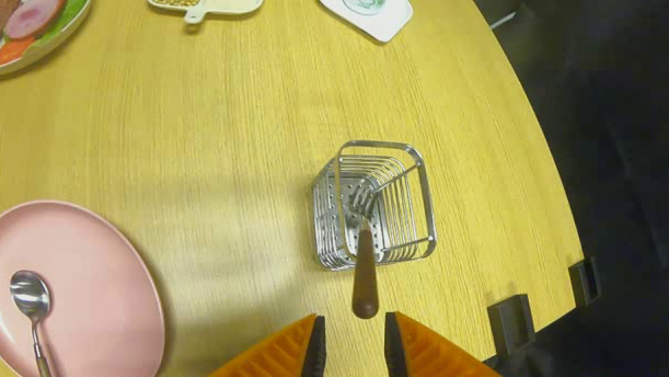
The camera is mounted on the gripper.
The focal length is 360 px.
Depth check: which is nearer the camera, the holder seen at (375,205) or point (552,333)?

The holder seen at (375,205).

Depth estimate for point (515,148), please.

Roughly 481 mm.

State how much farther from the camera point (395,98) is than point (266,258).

Roughly 121 mm.

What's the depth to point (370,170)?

Roughly 339 mm.

